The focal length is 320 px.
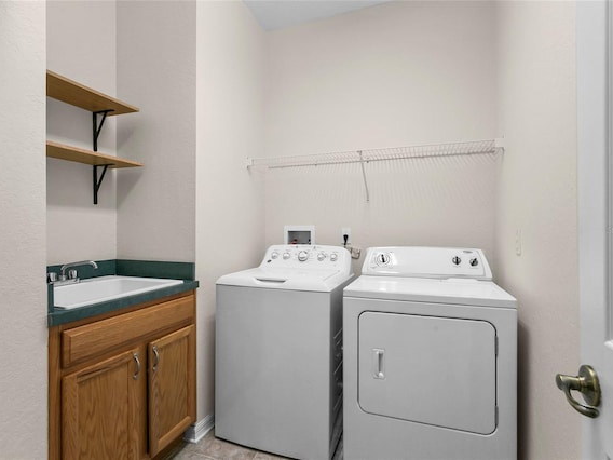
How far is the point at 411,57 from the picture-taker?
7.65 feet

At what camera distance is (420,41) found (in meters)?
2.31

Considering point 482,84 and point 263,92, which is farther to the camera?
point 263,92

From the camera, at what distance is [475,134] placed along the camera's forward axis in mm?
2182

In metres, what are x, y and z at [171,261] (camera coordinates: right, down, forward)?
(-0.81, 0.19, 1.90)

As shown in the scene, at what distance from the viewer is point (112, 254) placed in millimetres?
2049

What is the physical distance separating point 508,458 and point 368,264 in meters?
1.13

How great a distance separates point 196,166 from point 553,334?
5.96 feet

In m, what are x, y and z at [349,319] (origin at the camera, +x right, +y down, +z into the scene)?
(0.21, 0.44, 1.60)

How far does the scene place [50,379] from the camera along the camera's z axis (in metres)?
1.13

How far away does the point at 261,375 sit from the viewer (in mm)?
1764

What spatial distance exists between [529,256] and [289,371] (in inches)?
49.7

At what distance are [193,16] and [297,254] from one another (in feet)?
5.17

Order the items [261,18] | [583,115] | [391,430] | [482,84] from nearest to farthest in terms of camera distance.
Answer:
[583,115]
[391,430]
[482,84]
[261,18]

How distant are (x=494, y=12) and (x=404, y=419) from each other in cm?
249

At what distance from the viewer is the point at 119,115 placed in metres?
2.01

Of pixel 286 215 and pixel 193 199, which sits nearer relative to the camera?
pixel 193 199

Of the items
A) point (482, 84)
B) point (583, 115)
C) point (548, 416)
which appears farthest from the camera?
point (482, 84)

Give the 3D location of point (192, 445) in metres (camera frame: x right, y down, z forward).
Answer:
(-0.65, 1.22, 1.82)

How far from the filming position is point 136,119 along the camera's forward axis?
200 centimetres

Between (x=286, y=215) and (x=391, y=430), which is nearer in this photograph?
(x=391, y=430)

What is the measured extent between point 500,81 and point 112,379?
102 inches

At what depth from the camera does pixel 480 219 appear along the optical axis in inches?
85.5
